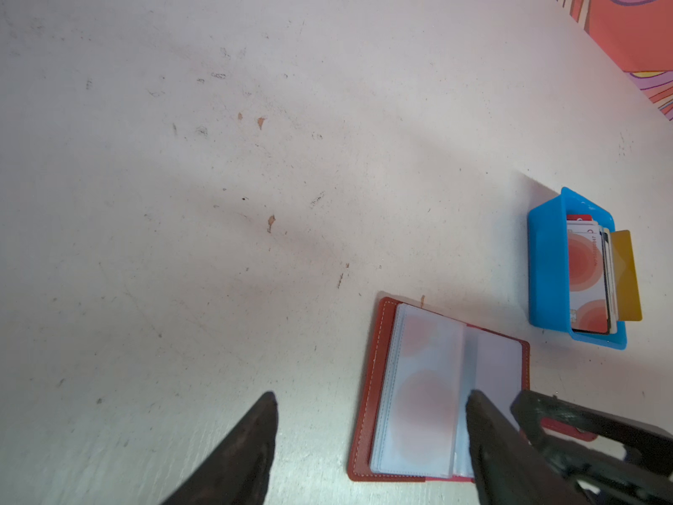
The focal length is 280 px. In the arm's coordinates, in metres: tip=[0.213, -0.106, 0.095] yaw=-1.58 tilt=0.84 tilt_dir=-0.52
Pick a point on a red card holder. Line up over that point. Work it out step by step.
Red card holder: at (370, 384)
Where the gripper would land: (300, 373)
Error right in the picture ≈ 0.045 m
Error up in the picture ≈ -0.009 m
Picture right, in the arm's axes = (cos(yaw), sin(yaw)) = (cos(-1.58), sin(-1.58)) = (-0.009, -1.000)
Picture up, in the arm's axes = (-sin(yaw), cos(yaw)) = (1.000, -0.009)
Move = error right × picture right + error up × picture up = 0.045 × (-0.009, -1.000) + (-0.009) × (1.000, -0.009) = (-0.009, -0.045) m
Target = tip + move = (0.213, -0.106) + (-0.009, -0.045) = (0.204, -0.151) m
Length of the move = √((-0.009)² + (-0.045)²) = 0.046 m
Lined up before the move (within 0.02 m)? 0.046 ≥ 0.02, so no
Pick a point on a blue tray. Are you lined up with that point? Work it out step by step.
Blue tray: at (547, 270)
Where the gripper would land: (300, 373)
Error right in the picture ≈ 0.217 m
Error up in the picture ≈ 0.069 m
Picture right, in the arm's axes = (cos(yaw), sin(yaw)) = (cos(-1.58), sin(-1.58)) = (-0.009, -1.000)
Picture up, in the arm's axes = (-sin(yaw), cos(yaw)) = (1.000, -0.009)
Move = error right × picture right + error up × picture up = 0.217 × (-0.009, -1.000) + 0.069 × (1.000, -0.009) = (0.067, -0.218) m
Target = tip + move = (0.213, -0.106) + (0.067, -0.218) = (0.280, -0.324) m
Length of the move = √(0.067² + (-0.218)²) = 0.228 m
Lined up (within 0.02 m)? 0.228 ≥ 0.02, so no
